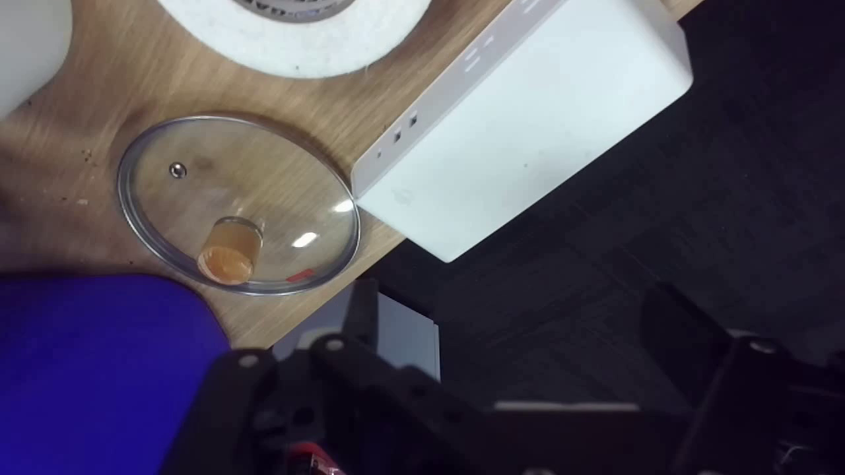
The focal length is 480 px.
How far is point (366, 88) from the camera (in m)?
0.29
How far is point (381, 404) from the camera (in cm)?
9.0
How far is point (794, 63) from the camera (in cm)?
101.6
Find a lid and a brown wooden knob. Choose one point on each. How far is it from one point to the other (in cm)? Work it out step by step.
Lid: at (221, 175), depth ≈ 33.2 cm
Brown wooden knob: at (227, 259), depth ≈ 30.6 cm
Offset across the image ≈ 5.8 cm
Depth offset = 33.2 - 30.6 = 2.6 cm
Straight-line distance = √(offset across the image² + depth offset²) = √(5.8² + 2.6²) = 6.4 cm
